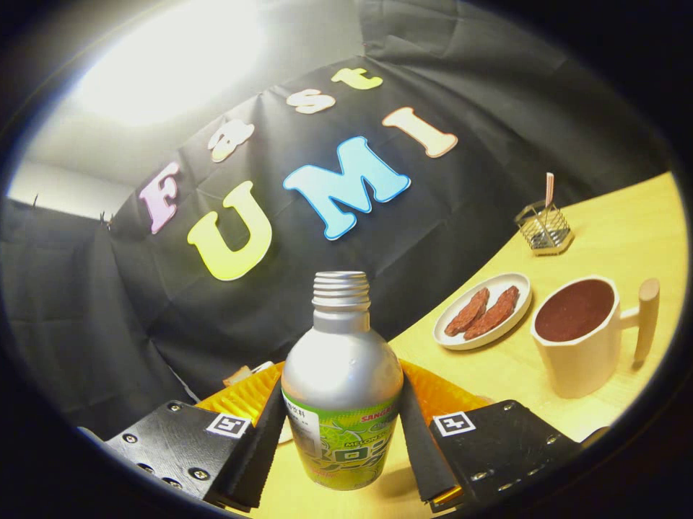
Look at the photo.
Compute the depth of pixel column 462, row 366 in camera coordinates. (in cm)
About 24.2cm from the camera.
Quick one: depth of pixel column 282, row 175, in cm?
It's about 69.4cm away.
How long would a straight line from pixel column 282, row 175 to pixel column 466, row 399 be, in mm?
The distance is about 768mm.
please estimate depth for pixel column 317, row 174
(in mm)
That's 683mm.
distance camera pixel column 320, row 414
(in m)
Around 0.084m.
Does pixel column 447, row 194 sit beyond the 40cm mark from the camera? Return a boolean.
true
